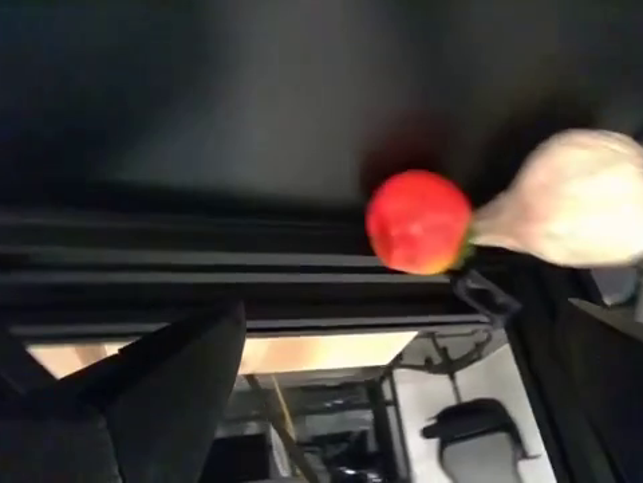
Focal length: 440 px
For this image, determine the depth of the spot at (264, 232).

It's roughly 0.161 metres from the lens.

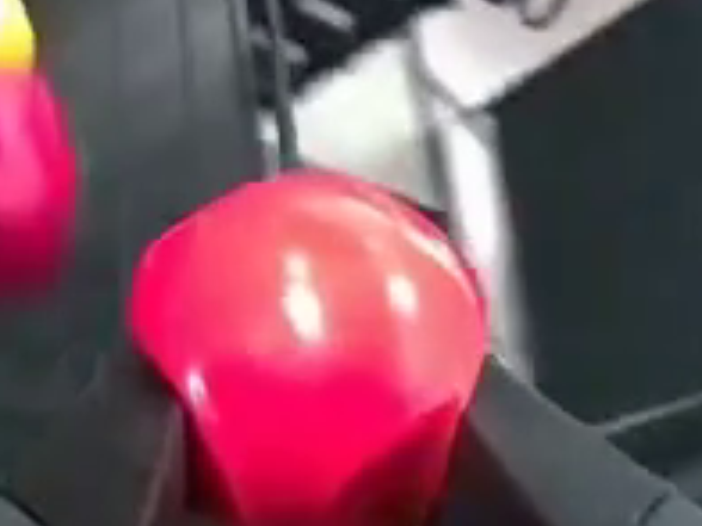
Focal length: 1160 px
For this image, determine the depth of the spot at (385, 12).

It's roughly 0.813 metres from the lens.

